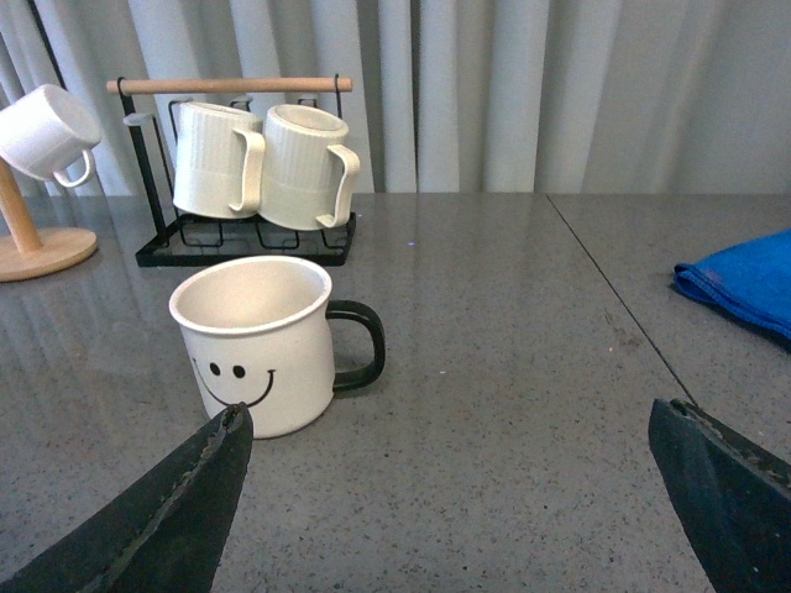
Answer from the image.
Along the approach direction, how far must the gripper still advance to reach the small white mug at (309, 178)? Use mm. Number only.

378

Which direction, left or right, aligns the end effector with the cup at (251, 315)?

left

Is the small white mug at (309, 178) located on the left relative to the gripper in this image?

Yes.

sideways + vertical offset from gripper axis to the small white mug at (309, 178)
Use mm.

left 90 / down 60

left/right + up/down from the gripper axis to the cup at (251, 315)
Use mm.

left 112 / down 115

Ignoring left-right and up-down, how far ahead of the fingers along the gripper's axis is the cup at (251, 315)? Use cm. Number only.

22.3

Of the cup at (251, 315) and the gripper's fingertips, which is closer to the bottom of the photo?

The gripper's fingertips.

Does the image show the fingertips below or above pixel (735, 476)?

Above.

